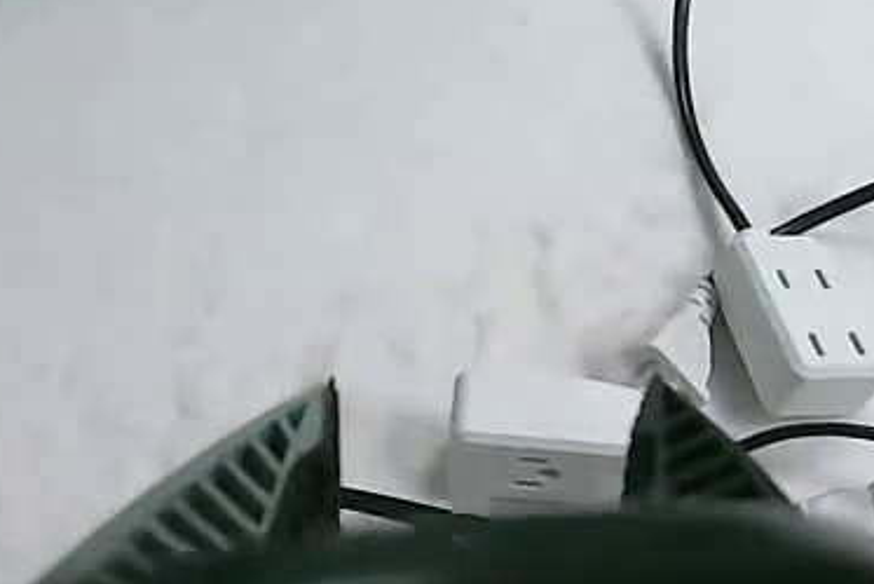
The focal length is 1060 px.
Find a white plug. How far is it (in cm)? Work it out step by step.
Location: (797, 317)
Edges: (762, 231), (838, 415)
Span in pixels = √((838 - 762)² + (415 - 231)²) = 199 px
Physical span ≈ 5.7 cm
Depth = focal length · physical span / span in pixels = 1060 · 5.7 / 199 = 30.4 cm
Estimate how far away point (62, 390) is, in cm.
31.5
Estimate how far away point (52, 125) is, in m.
0.400
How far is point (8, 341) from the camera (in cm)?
33.1
